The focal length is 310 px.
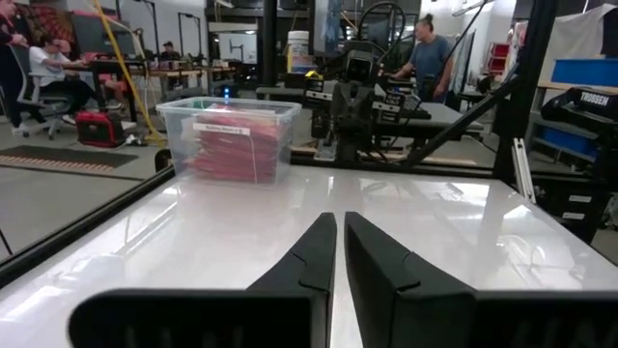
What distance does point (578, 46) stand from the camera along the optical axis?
3.260 m

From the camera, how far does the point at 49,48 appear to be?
3783 millimetres

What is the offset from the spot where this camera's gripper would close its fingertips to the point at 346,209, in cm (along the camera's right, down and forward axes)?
(5.0, 3.6, 43.4)

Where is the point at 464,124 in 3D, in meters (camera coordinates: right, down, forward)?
(0.342, -0.119, 0.694)

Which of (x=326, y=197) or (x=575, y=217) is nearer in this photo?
(x=326, y=197)

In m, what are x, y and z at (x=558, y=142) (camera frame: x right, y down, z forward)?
(2.474, -0.348, 3.095)

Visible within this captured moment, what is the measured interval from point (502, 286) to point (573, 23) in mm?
4286

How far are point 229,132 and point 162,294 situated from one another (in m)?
0.559

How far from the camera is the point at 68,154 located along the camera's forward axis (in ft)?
10.855

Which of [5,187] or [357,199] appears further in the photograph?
[5,187]

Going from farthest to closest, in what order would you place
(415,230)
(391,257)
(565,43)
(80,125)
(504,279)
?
(80,125)
(565,43)
(415,230)
(504,279)
(391,257)

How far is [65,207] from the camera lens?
2228 millimetres

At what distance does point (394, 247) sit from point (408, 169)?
68.9 centimetres

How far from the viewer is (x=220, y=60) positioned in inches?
192.29

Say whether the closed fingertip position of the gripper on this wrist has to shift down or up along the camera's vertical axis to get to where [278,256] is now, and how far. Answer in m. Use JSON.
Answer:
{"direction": "down", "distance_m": 0.084}

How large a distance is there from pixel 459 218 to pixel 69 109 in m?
5.006

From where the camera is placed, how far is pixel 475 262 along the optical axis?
406 millimetres

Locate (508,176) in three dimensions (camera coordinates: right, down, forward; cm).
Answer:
(44.9, -0.2, 70.7)

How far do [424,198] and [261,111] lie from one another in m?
0.395

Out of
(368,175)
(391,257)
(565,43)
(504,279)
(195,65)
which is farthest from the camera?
(195,65)

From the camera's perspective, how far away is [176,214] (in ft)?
1.656

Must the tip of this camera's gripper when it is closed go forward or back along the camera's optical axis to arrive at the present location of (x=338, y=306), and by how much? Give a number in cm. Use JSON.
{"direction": "forward", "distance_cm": 21.4}

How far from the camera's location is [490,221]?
0.517m

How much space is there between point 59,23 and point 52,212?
298.4 cm

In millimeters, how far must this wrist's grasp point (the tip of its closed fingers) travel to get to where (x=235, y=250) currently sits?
334

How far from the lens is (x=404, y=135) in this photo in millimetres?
1079

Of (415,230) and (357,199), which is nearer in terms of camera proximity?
(415,230)
